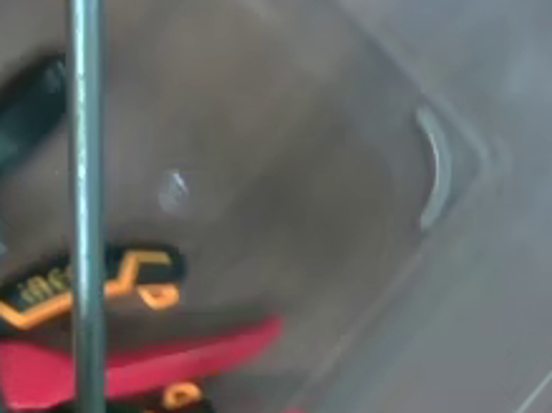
Question: What's the camera depth reading for pixel 278,182?
Answer: roughly 27.3cm

Question: Is pixel 490,243 less than 50cm from the camera?
Answer: yes

Question: If I'm looking through this camera, how far away is pixel 149,129?
Answer: roughly 26.0cm

Question: From where this photo was taken, how far away is pixel 381,243?
Answer: roughly 28.4cm

Question: Can you measure pixel 278,182 to pixel 331,132?
Answer: roughly 2.4cm

Question: So is pixel 180,316 further from the camera than 38cm, would you say?
Answer: no

Question: Range to pixel 331,132?
Answer: roughly 27.9cm

